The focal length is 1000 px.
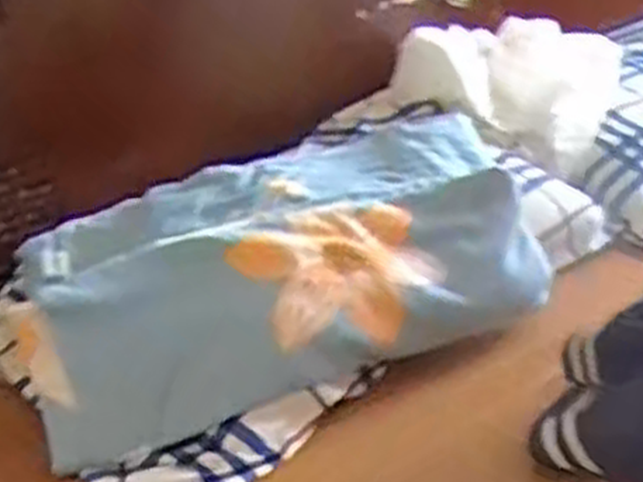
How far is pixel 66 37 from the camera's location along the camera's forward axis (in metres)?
1.121

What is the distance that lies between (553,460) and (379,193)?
1.051 ft

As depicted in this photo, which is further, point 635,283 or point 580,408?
point 635,283

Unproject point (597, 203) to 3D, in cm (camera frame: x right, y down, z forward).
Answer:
(32.1, -4.4, 114.7)

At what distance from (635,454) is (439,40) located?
0.632m

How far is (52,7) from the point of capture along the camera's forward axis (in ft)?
3.608

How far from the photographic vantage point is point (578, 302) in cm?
101.7

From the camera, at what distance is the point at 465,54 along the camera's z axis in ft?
3.982

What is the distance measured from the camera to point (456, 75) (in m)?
1.171

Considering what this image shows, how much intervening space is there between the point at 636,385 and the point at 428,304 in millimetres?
206

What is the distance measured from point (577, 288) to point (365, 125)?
1.030 feet

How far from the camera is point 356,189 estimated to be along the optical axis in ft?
3.249

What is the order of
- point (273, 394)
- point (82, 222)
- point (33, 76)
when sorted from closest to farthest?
point (273, 394)
point (82, 222)
point (33, 76)

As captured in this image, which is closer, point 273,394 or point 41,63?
point 273,394

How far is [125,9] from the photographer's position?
47.54 inches

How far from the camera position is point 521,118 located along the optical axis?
1158mm

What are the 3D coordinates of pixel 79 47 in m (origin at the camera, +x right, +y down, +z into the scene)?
(-0.272, -0.219, 1.145)

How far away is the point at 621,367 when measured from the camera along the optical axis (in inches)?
31.03

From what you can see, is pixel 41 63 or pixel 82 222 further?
pixel 41 63

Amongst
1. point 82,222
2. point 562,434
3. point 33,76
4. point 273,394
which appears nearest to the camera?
point 562,434

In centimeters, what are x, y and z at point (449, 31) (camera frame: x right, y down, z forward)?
(16.2, -26.6, 126.0)

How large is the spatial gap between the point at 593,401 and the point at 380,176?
1.077 feet

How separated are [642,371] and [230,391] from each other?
34.6 cm
